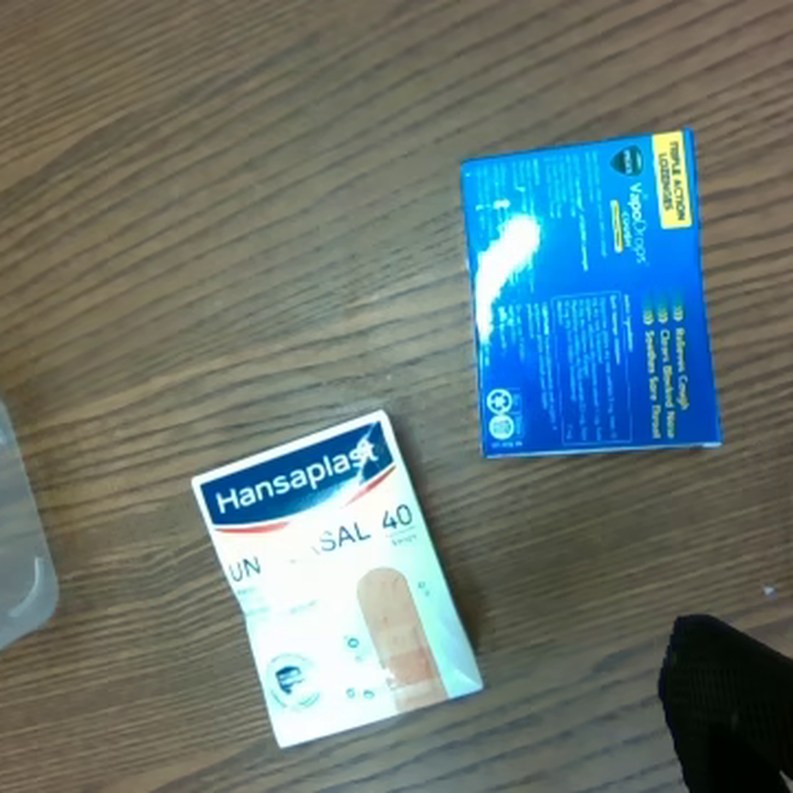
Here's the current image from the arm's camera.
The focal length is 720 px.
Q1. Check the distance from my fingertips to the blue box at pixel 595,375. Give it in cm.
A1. 19.5

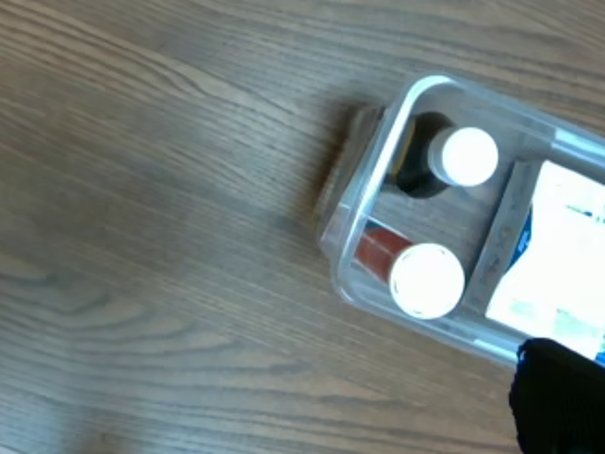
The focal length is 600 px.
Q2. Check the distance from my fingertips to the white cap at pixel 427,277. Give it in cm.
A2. 20.0

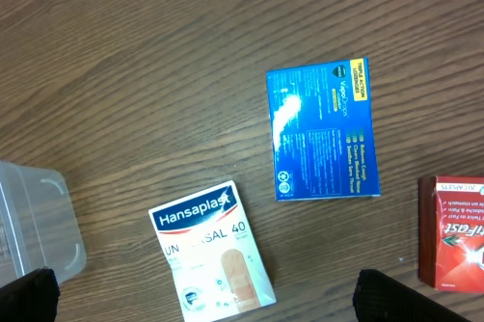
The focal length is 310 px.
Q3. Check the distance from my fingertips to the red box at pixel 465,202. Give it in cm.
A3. 24.0

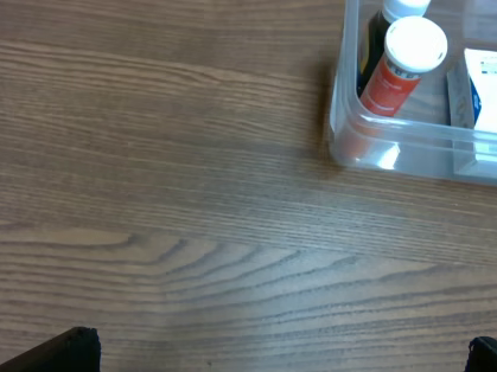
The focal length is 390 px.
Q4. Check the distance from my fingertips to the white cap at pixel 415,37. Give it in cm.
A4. 18.8

